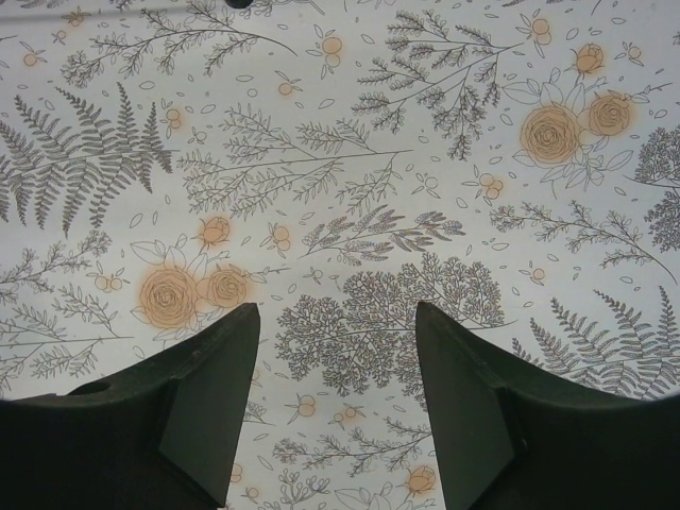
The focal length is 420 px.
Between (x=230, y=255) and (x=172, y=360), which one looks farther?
(x=230, y=255)

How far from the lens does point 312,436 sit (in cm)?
28.6

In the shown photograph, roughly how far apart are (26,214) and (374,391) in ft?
0.887

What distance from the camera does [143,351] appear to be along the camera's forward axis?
0.942 ft

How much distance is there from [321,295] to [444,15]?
8.05 inches

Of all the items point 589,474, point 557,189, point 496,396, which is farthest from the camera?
point 557,189

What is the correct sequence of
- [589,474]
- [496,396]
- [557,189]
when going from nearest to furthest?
[589,474], [496,396], [557,189]

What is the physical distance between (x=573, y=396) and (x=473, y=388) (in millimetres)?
21

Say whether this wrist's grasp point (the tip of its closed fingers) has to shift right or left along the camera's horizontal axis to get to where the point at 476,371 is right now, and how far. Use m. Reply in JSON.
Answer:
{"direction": "right", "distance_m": 0.029}

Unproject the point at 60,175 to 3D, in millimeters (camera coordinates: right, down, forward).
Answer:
(-194, -58, 285)

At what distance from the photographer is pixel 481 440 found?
0.263 feet

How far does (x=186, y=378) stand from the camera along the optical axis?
0.081 m

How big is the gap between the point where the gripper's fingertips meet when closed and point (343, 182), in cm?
14.9

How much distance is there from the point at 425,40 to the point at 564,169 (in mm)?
126

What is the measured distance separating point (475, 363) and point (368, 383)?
205 mm

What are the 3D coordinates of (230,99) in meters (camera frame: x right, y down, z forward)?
(-0.075, -0.108, 0.281)

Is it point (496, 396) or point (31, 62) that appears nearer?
point (496, 396)

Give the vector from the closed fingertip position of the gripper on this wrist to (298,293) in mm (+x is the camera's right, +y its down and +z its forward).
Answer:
(-27, 4, 134)

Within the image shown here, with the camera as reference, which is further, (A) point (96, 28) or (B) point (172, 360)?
(A) point (96, 28)

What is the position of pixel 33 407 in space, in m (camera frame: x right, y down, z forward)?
(-0.031, 0.015, 0.042)

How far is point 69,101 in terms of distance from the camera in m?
0.284

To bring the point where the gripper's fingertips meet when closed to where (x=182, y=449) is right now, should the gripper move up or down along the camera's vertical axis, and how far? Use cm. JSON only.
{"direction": "down", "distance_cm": 1.7}

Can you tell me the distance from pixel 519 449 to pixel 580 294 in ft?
0.831

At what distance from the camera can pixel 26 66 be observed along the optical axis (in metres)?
0.284

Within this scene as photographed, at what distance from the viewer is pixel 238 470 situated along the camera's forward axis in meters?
0.288

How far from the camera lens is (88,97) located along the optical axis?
0.283 metres

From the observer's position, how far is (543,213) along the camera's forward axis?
10.92 inches
